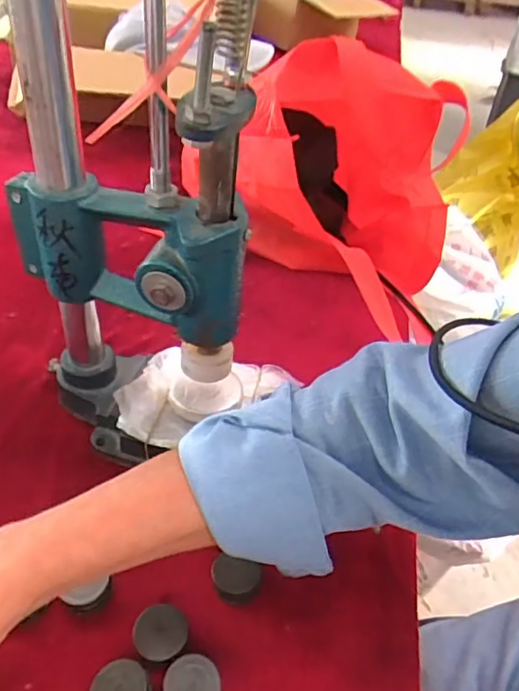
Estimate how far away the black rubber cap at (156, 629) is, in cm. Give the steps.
Opposite edges: (160, 603), (160, 663)
True span ≈ 3.7 cm
Apparent span = 663 - 603 = 60 px
Focal length ≈ 550 px
Depth = focal length · true span / apparent span = 550 · 3.7 / 60 = 33.9 cm
